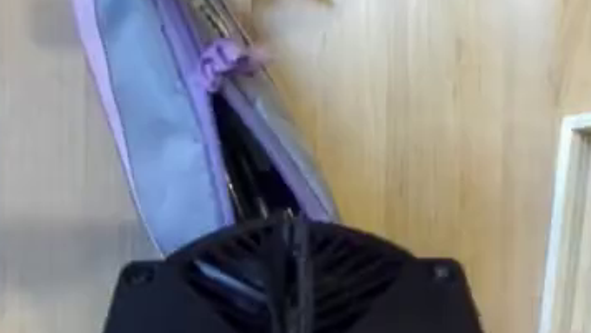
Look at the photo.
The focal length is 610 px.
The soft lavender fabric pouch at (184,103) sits 27 cm from the camera.
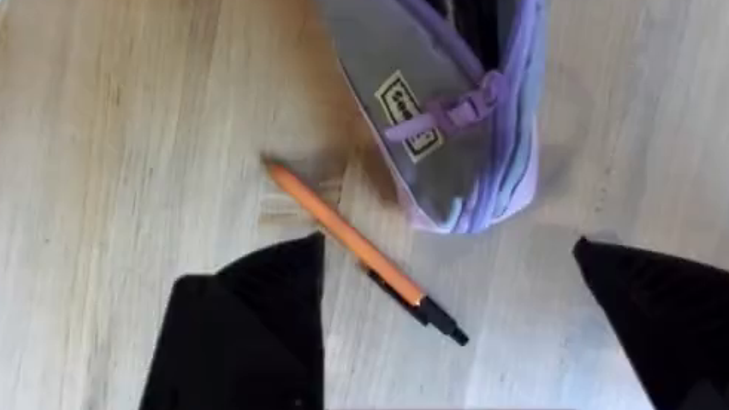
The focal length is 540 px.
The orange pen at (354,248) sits 31 cm from the camera.
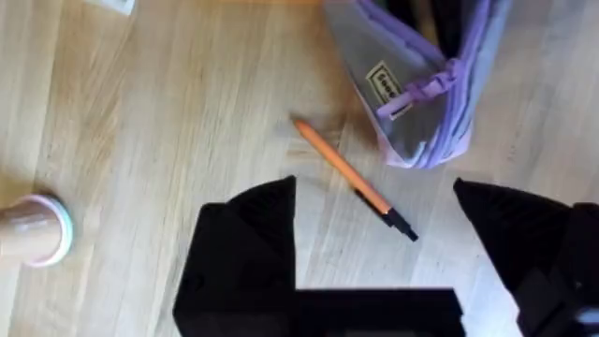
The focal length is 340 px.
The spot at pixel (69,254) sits 38 cm from the camera.
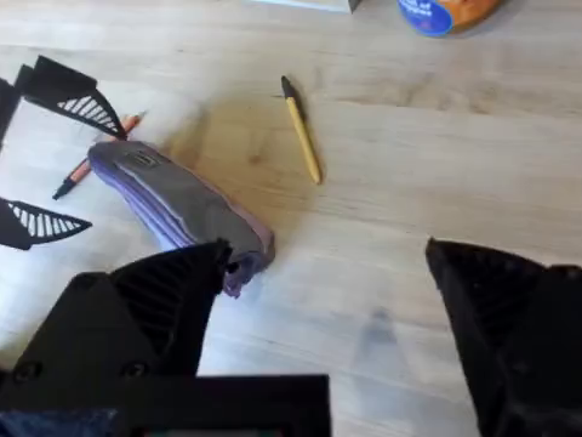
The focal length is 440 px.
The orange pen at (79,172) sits 59 cm from the camera.
